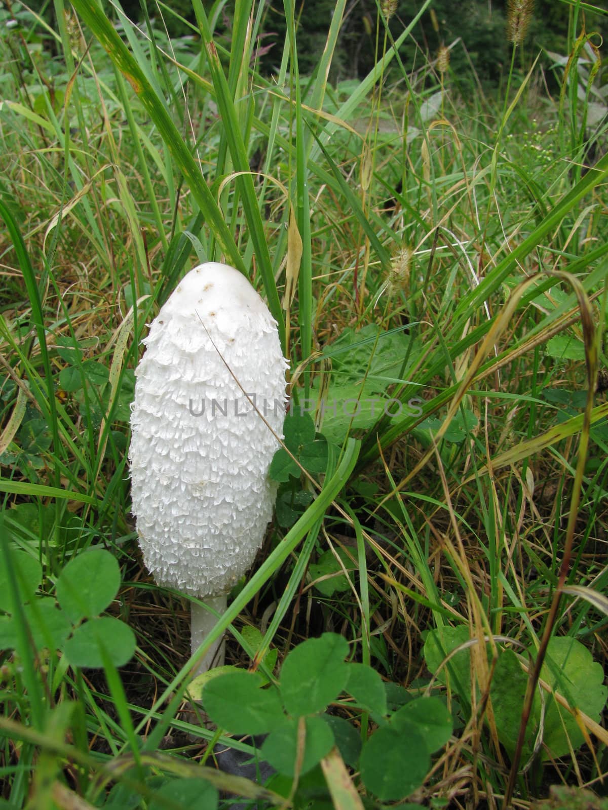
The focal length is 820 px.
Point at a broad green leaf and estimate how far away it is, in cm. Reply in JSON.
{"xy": [509, 700], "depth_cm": 26.4}
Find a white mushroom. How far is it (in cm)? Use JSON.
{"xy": [206, 437], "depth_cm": 26.8}
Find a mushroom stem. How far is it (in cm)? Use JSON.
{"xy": [204, 630], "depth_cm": 31.8}
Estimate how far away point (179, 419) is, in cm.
26.8
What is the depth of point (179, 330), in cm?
26.5
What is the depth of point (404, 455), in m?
0.353
